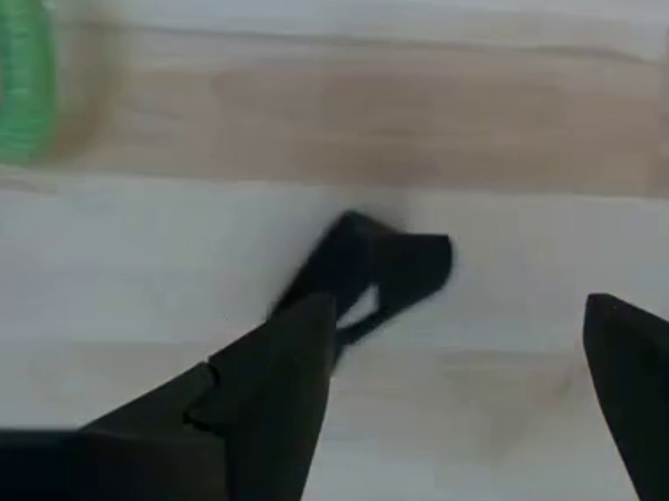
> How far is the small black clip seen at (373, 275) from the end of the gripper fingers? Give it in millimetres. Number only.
40
